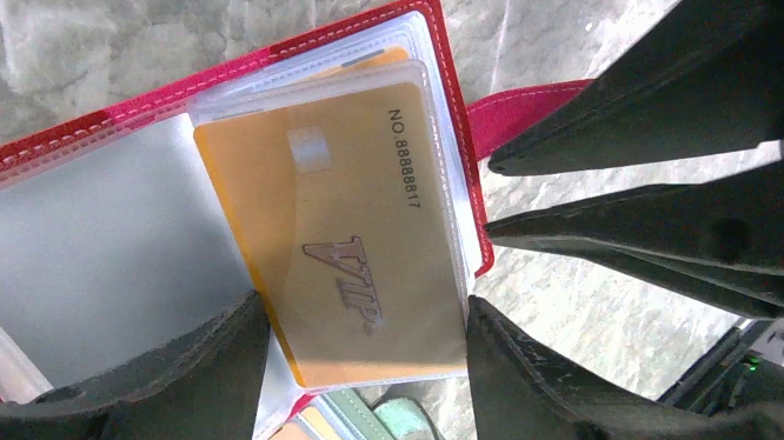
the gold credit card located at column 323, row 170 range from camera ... 12.1 cm.
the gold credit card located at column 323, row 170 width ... 5.4 cm.
